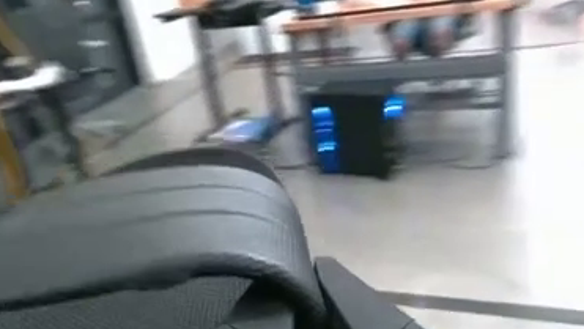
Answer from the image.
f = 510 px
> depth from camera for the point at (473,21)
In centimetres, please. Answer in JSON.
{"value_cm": 311.4}
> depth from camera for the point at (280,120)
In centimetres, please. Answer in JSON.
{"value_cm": 357.3}
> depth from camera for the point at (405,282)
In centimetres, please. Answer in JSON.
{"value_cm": 205.5}
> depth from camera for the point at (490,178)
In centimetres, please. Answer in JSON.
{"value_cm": 273.9}
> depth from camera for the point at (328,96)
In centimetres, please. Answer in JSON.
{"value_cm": 286.4}
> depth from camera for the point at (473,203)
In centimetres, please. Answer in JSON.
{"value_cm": 253.6}
